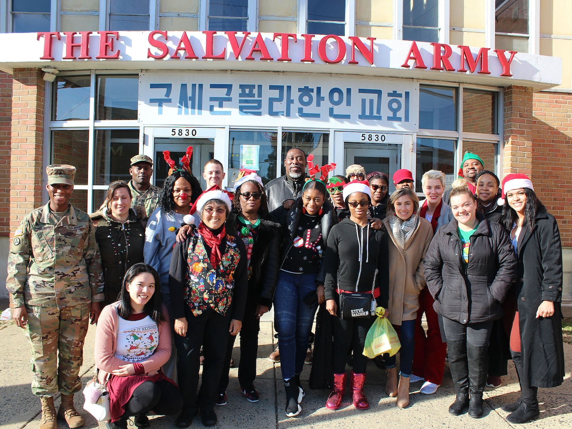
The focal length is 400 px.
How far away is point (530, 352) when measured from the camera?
304 cm

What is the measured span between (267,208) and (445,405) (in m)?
2.21

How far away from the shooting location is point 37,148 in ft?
19.8

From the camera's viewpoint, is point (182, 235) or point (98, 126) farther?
point (98, 126)

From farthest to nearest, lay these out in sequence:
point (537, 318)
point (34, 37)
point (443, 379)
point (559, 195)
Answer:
point (559, 195) > point (34, 37) > point (443, 379) > point (537, 318)

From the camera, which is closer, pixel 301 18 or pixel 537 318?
pixel 537 318

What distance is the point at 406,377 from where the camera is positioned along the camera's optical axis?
3375mm

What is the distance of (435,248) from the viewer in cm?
329

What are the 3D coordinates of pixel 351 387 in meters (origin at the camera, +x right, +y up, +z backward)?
(0.55, -1.45, -3.38)

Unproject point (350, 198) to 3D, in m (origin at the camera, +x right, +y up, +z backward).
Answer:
(0.53, 0.13, -3.28)

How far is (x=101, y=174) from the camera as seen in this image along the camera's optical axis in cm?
629

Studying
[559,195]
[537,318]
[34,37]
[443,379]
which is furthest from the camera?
[559,195]

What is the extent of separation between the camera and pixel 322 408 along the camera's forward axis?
3258 mm

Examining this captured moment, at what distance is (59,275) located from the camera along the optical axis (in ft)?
9.70

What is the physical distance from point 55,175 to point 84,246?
1.82 feet

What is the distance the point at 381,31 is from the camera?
6.62 metres

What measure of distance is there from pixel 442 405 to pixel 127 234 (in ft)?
9.62

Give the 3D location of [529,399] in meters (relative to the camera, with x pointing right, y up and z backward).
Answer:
(1.89, -1.43, -3.09)

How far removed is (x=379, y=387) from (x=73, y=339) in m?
2.59

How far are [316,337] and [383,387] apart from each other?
2.66 ft

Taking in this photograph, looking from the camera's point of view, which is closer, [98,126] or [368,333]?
[368,333]

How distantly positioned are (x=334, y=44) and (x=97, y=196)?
13.8ft

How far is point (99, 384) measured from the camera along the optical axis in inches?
109
